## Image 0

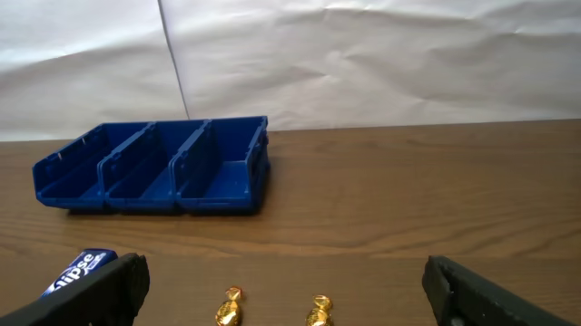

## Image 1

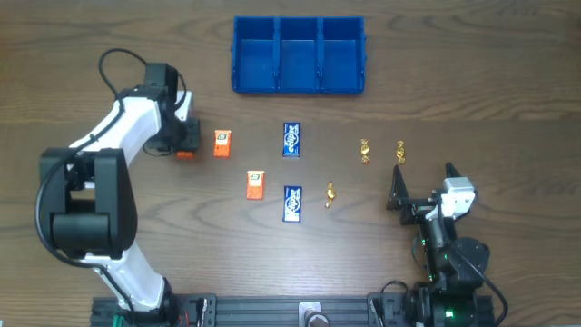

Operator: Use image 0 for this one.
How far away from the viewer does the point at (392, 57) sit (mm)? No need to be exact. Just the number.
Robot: 538
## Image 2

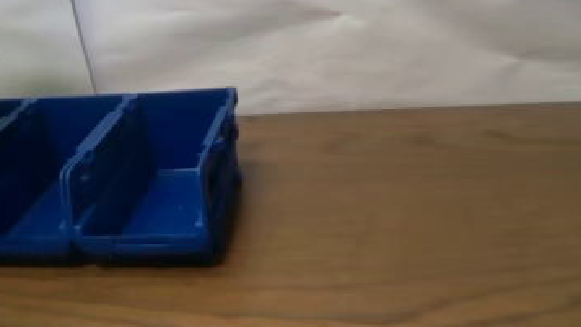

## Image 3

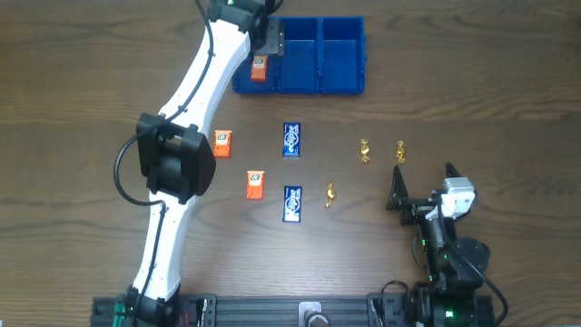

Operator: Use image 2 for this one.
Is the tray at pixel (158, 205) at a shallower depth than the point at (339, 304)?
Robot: no
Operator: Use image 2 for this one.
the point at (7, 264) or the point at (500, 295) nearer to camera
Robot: point at (500, 295)
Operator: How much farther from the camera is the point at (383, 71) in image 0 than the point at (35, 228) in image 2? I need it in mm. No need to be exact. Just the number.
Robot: 117
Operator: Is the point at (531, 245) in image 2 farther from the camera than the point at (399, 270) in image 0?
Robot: yes
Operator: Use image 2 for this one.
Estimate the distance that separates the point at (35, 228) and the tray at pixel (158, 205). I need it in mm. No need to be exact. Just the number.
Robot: 102
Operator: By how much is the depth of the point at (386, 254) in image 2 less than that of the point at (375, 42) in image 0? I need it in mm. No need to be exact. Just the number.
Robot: 143
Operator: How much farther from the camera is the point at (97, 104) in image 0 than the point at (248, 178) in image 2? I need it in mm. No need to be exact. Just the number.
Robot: 146
